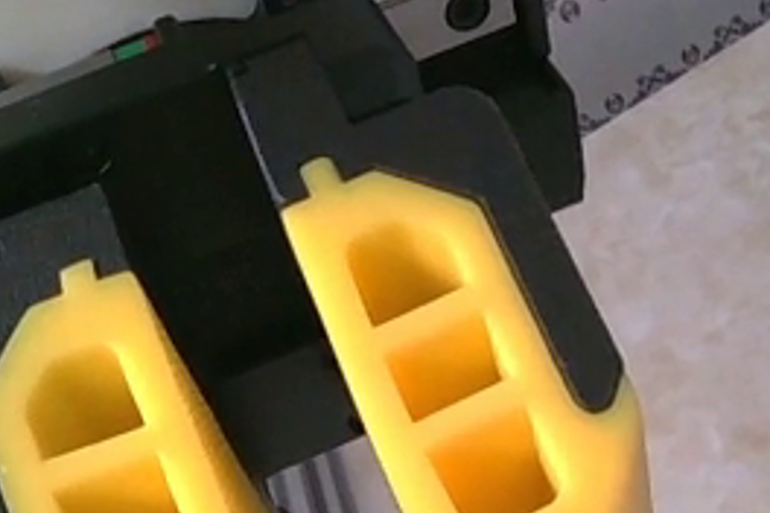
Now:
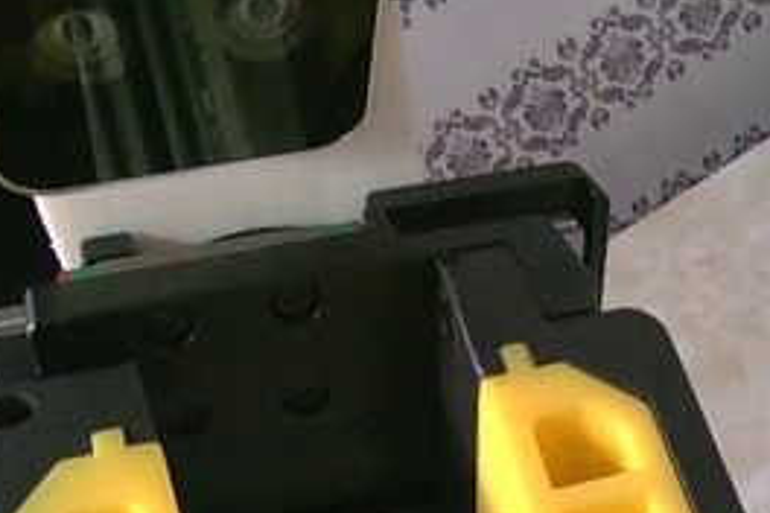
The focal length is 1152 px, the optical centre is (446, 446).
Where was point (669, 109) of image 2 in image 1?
out of view
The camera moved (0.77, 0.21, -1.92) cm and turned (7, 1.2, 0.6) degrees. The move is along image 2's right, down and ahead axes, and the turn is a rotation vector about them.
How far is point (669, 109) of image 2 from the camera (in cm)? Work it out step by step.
Same point in image 1: out of view, so can't triangulate
Depth by eye ≈ 78.7 cm
